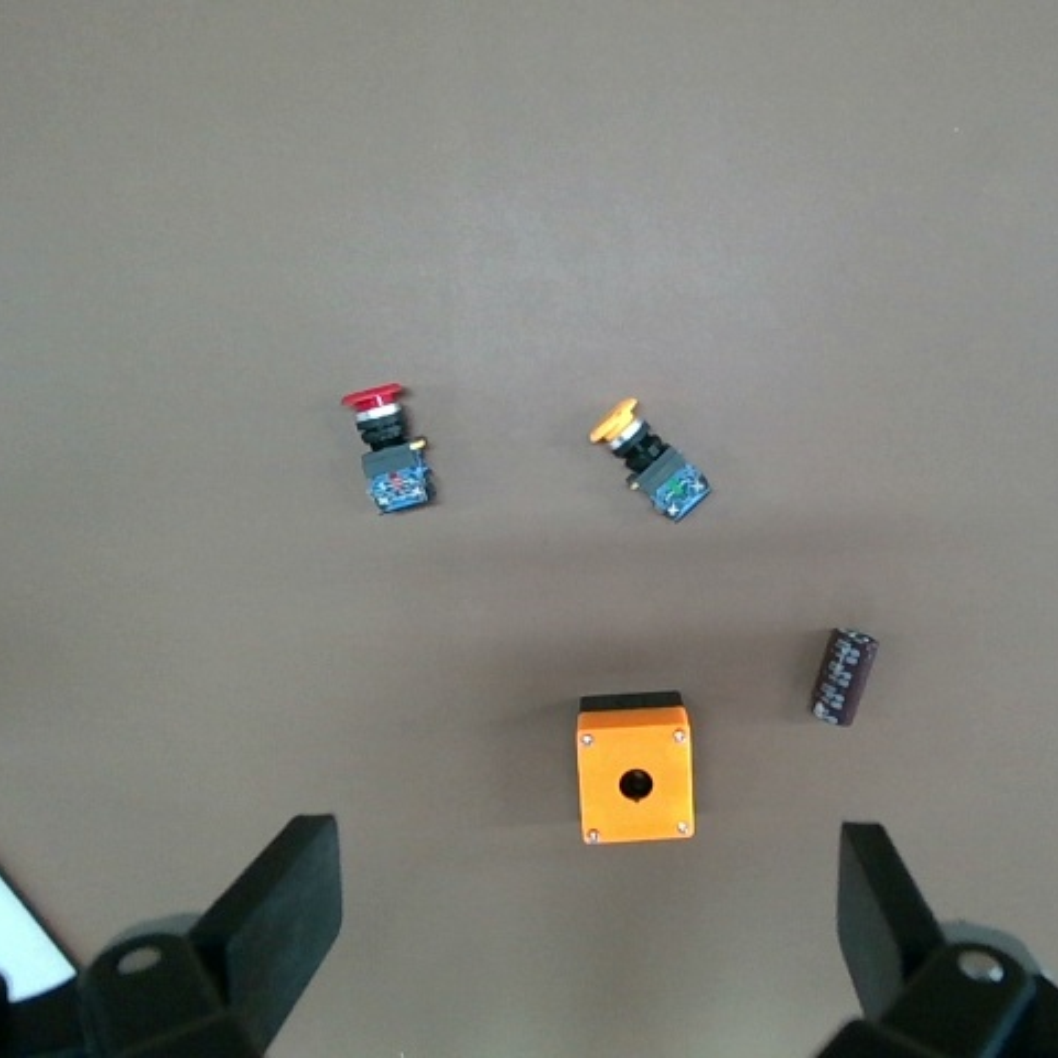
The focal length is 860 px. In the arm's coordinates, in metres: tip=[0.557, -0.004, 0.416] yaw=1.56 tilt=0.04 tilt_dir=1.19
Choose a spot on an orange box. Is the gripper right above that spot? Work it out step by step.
Orange box: pixel (631, 737)
Going straight down, the gripper lands at: (606, 539)
Error right in the picture ≈ 0.013 m
Error up in the picture ≈ -0.119 m
Picture right, in the arm's axes = (cos(yaw), sin(yaw)) = (cos(1.56), sin(1.56)) = (0.011, 1.000)
Picture up, in the arm's axes = (-sin(yaw), cos(yaw)) = (-1.000, 0.011)
Move = error right · picture right + error up · picture up = 0.013 · (0.011, 1.000) + (-0.119) · (-1.000, 0.011) = (0.119, 0.012) m
New position = tip + move = (0.557, -0.004) + (0.119, 0.012) = (0.676, 0.008) m
Distance to move = √(0.119² + 0.012²) = 0.120 m
Lined up (within 0.02 m)? 0.120 ≥ 0.02, so no
